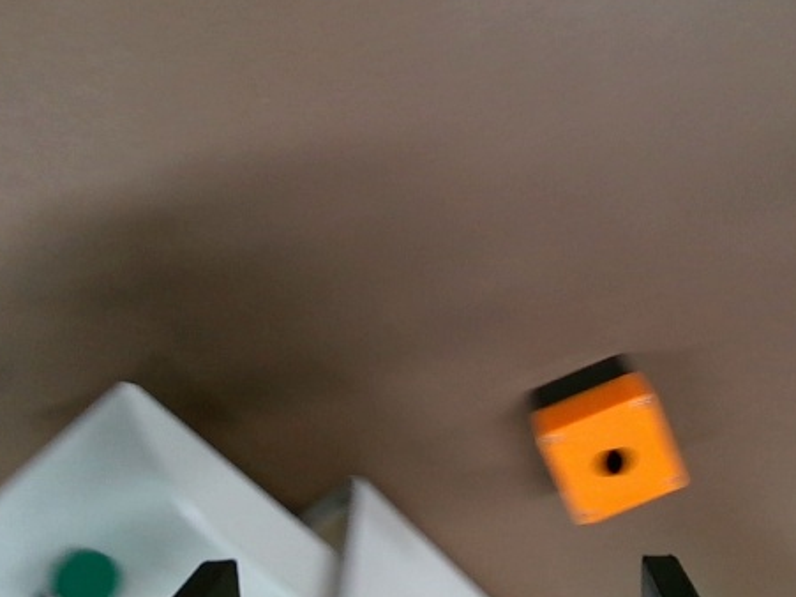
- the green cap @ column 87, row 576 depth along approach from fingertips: 23.0cm
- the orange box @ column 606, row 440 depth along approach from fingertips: 26.6cm
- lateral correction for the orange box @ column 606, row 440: Right
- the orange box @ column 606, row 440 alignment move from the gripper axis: 9.0cm to the right, 4.9cm down
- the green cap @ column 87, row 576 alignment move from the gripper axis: 22.5cm to the left, 12.1cm down
